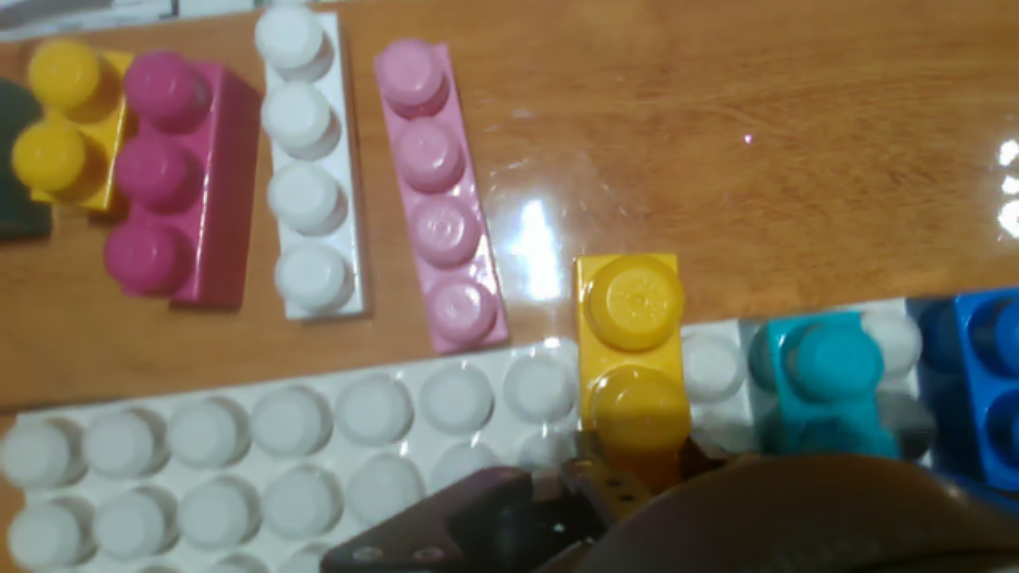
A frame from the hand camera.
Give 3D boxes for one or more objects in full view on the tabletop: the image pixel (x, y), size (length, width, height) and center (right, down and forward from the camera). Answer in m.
- magenta toy brick: [187, 175]; [0.090, 0.031, 0.057]; [-0.124, -0.039, 0.287] m
- magenta toy brick: [448, 231]; [0.119, 0.031, 0.038]; [-0.027, -0.034, 0.291] m
- white toy brick: [312, 193]; [0.122, 0.032, 0.039]; [-0.078, -0.048, 0.294] m

